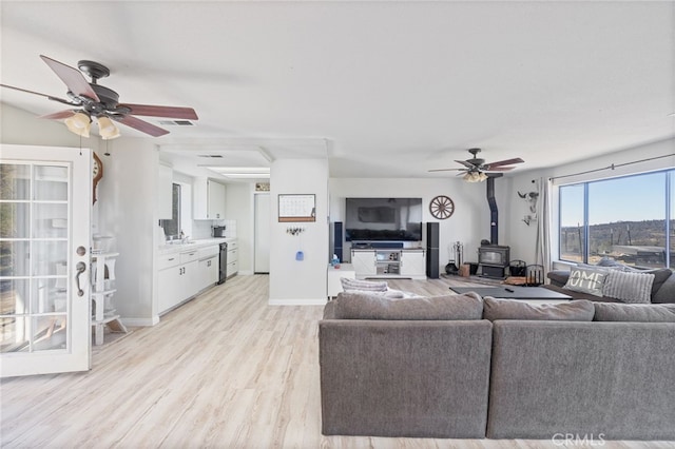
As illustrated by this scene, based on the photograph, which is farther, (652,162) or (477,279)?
(477,279)

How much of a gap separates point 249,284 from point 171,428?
4269 mm

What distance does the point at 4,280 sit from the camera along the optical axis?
2469 millimetres

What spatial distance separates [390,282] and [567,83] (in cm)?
486

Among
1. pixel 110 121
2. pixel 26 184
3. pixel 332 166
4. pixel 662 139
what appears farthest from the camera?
pixel 332 166

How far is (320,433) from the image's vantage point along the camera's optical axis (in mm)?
1806

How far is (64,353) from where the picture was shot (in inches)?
99.0

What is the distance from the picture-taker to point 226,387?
232 cm

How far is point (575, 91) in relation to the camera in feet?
7.95

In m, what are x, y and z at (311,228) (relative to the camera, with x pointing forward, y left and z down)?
(4.58, 0.40, 0.06)

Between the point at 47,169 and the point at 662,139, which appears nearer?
the point at 47,169

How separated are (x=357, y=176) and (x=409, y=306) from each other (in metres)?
5.50

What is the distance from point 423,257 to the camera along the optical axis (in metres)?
6.79

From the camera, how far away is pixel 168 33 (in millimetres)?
1675

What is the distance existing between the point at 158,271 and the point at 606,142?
6183 millimetres

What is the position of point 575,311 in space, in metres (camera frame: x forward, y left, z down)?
(1.77, -1.43, 0.52)

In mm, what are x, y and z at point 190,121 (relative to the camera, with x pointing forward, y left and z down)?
(3139, 1567, -1095)

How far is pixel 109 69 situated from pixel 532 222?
24.0ft

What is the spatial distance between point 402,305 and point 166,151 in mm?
3681

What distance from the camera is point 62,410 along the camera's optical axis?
2.04 metres

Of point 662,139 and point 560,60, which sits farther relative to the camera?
point 662,139

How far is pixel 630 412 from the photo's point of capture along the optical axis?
1.70 metres

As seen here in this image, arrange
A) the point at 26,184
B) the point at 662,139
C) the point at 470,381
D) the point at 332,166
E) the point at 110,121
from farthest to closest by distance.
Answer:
the point at 332,166 > the point at 662,139 > the point at 26,184 > the point at 110,121 > the point at 470,381
